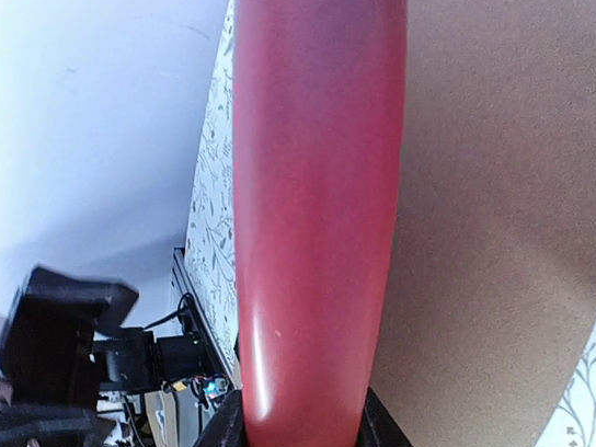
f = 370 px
Say the depth of the spot at pixel column 226, row 384. [centimetres]
41.4
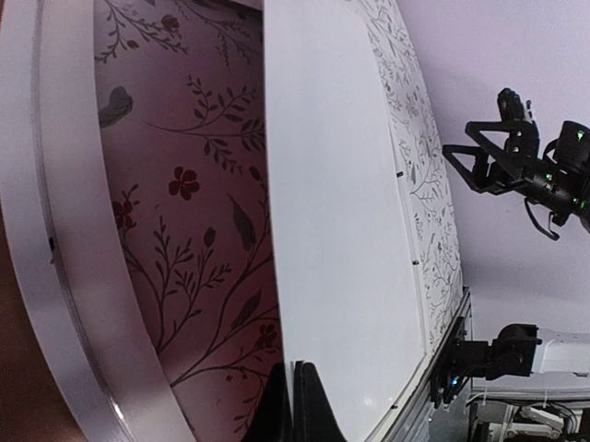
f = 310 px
Say the depth of the spot at pixel column 259, row 99. [centimetres]
19.1
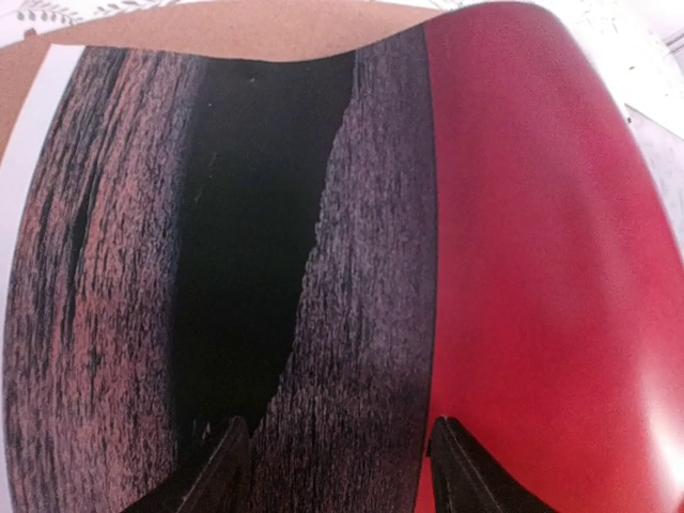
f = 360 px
Say the depth of the spot at pixel column 275, row 382. [centimetres]
10.2
